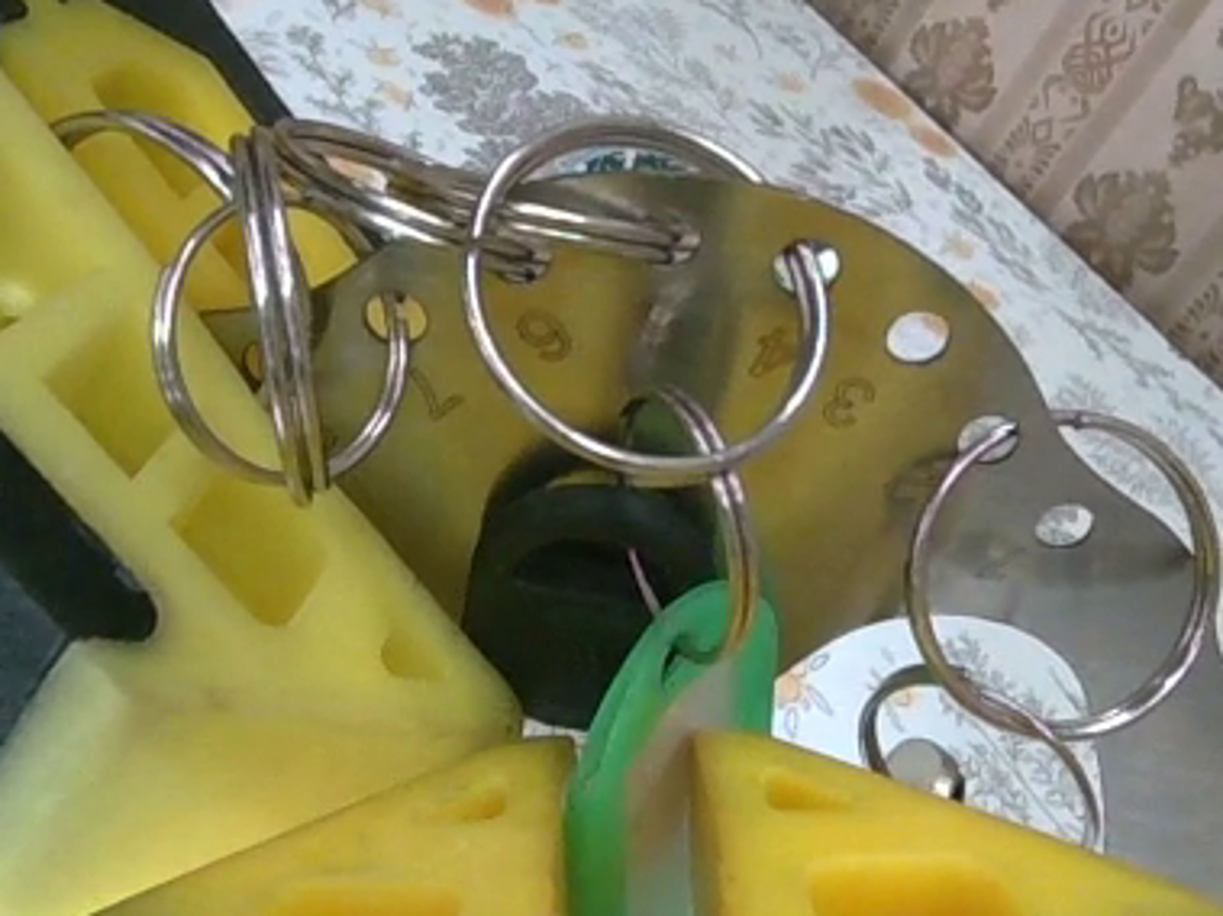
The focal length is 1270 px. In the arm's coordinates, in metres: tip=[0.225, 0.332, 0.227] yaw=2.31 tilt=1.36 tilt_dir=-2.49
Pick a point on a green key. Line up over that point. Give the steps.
Green key: pixel (669, 724)
Going straight down, the gripper lands at: (635, 795)
Error right in the picture ≈ -0.002 m
Error up in the picture ≈ -0.002 m
Picture right, in the arm's axes = (cos(yaw), sin(yaw)) = (cos(2.31), sin(2.31)) = (-0.674, 0.739)
Picture up, in the arm's axes = (-sin(yaw), cos(yaw)) = (-0.739, -0.674)
Move = error right · picture right + error up · picture up = -0.002 · (-0.674, 0.739) + (-0.002) · (-0.739, -0.674) = (0.003, 0.000) m
Goal = tip + move = (0.225, 0.332) + (0.003, 0.000) = (0.228, 0.332) m
Distance to move = √(0.003² + 0.000²) = 0.003 m
Already lined up (within 0.02 m)? 0.003 < 0.02, so yes
